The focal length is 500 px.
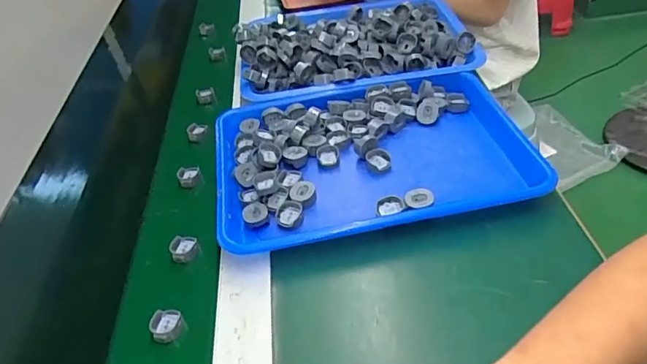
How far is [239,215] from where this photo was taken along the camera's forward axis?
0.502m

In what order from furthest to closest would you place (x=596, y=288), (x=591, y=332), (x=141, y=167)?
(x=141, y=167), (x=596, y=288), (x=591, y=332)

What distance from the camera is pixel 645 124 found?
1.597m

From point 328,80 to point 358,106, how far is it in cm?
5.6

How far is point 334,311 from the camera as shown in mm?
433

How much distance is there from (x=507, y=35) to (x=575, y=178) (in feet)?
2.470

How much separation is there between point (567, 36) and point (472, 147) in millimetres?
1859

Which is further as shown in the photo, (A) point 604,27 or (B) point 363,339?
(A) point 604,27

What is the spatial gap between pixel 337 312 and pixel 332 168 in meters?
0.181

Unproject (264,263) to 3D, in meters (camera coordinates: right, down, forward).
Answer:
(-0.055, 0.077, 0.472)

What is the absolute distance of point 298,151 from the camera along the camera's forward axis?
568 millimetres

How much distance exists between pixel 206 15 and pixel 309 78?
975 millimetres

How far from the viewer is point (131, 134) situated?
54.91 inches

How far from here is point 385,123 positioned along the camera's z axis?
1.914 ft

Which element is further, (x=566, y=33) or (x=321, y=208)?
(x=566, y=33)

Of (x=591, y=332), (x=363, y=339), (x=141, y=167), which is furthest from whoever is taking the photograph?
(x=141, y=167)

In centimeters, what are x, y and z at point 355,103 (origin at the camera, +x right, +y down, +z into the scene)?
(4.1, -9.8, 62.7)

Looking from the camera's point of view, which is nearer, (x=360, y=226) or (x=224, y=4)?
(x=360, y=226)

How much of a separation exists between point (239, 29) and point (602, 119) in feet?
5.189

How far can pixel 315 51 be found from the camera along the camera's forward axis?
2.217ft

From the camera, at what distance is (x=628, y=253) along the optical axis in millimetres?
360

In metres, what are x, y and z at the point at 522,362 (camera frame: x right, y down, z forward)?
(0.122, 0.111, 0.307)

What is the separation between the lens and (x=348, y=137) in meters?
0.584
